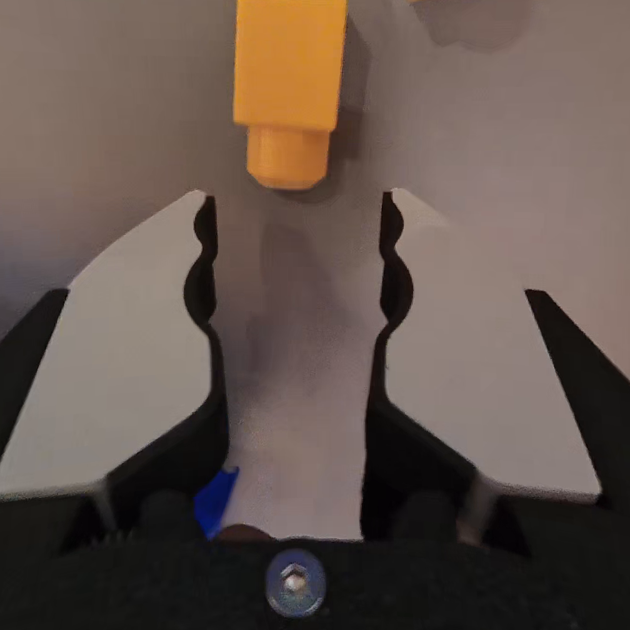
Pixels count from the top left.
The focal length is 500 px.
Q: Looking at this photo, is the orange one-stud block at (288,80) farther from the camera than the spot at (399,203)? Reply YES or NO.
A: YES.
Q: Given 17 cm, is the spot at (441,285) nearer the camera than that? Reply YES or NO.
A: YES.
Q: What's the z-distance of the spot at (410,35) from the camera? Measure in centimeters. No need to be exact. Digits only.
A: 16
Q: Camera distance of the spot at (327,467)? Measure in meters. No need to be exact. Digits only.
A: 0.23
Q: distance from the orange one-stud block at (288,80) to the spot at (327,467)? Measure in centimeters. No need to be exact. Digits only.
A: 16
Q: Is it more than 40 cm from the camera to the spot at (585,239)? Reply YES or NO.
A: NO.
